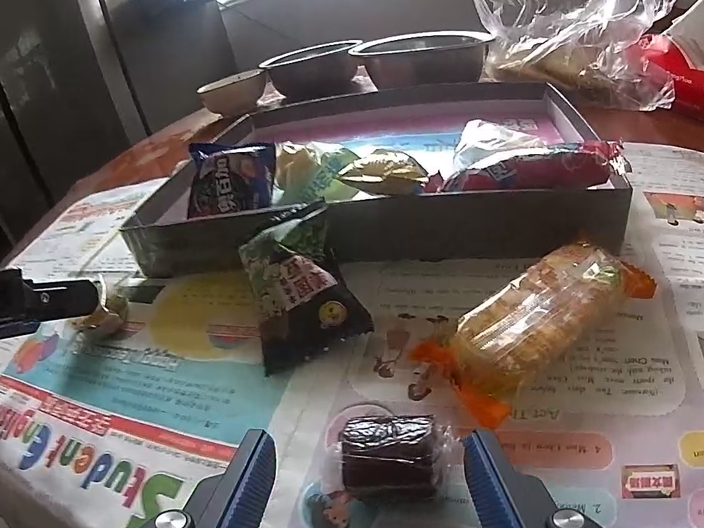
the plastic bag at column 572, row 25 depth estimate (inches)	11.3
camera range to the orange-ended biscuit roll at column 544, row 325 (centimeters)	14.3
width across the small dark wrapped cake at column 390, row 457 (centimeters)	2.9
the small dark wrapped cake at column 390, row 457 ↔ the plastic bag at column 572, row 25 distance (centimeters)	40.2
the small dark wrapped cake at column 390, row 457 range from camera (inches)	4.7
